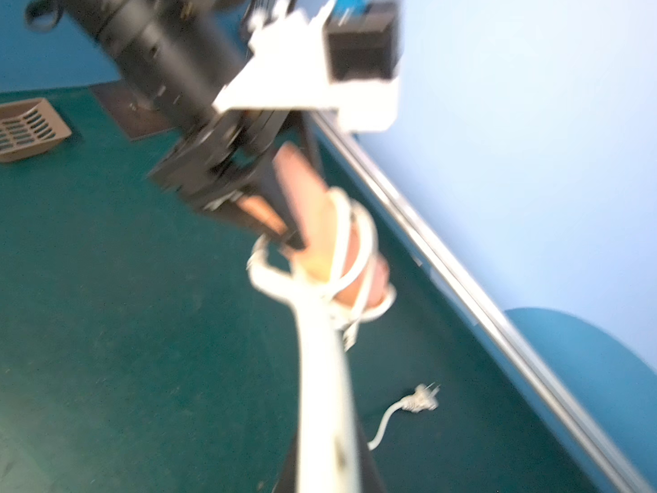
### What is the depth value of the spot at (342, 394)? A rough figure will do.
Approx. 0.08 m.

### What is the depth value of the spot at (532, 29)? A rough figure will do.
Approx. 0.39 m.

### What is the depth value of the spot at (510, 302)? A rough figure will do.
Approx. 0.54 m.

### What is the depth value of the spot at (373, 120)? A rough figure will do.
Approx. 0.14 m.

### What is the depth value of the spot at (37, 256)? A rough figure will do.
Approx. 0.38 m.

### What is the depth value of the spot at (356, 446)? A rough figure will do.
Approx. 0.07 m.

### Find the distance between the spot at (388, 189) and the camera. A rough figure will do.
Approx. 0.58 m.

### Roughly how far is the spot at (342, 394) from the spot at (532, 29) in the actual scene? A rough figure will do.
Approx. 0.50 m.

